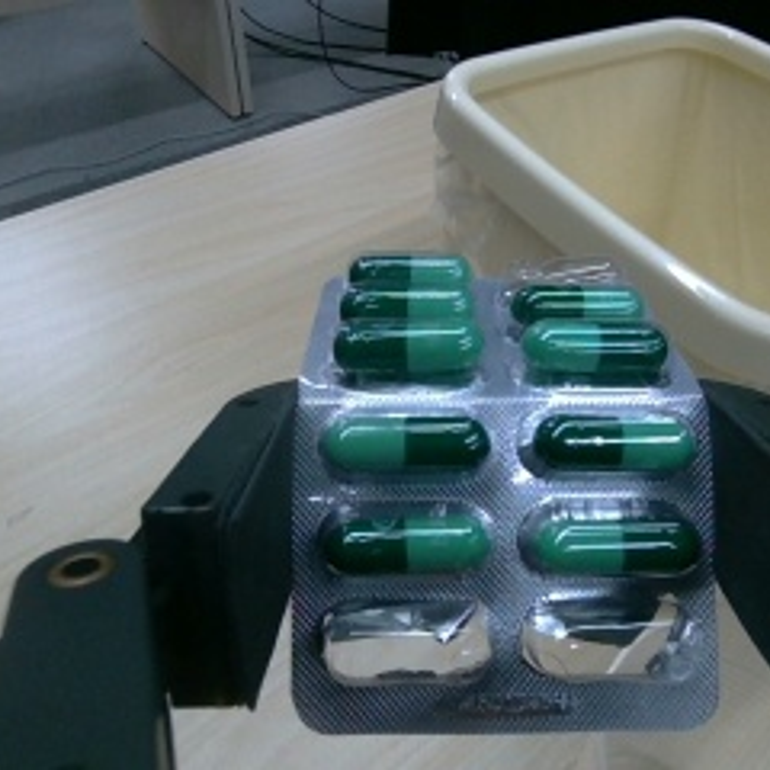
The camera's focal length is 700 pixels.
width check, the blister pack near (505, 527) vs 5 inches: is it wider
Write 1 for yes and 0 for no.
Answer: 0
